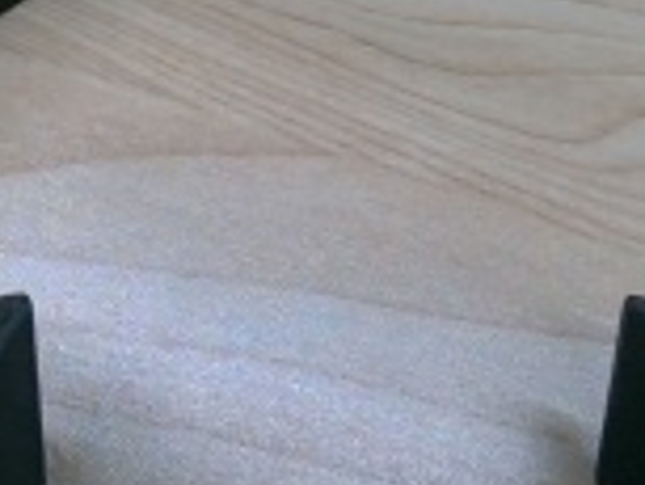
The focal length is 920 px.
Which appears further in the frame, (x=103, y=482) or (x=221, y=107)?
(x=221, y=107)

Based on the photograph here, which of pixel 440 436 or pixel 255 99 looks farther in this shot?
pixel 255 99

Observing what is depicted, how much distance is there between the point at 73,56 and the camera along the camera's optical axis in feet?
0.45

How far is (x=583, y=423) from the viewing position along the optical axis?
10.9 cm

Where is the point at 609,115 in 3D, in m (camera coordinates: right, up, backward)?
(0.041, 0.018, -0.137)

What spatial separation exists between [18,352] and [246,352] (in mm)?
35

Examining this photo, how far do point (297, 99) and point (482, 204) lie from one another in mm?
31

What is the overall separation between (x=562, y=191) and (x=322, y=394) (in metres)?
0.04

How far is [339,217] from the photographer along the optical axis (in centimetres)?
12.4

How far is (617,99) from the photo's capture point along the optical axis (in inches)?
5.45

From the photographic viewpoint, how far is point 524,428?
0.11m

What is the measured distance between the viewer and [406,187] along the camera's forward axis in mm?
127

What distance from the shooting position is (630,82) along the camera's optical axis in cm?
14.0

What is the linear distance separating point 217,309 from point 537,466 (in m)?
0.04

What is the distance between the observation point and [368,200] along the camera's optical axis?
0.412 feet

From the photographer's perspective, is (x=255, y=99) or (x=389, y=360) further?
(x=255, y=99)

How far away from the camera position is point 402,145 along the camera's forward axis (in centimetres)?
13.1

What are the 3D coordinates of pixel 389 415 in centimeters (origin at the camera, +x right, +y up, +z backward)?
(0.8, -2.1, -10.8)

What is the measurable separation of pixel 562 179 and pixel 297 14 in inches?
1.86

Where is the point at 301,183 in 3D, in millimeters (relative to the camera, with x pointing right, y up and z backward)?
(-3, 8, -126)

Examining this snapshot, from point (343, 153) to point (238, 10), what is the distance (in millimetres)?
32
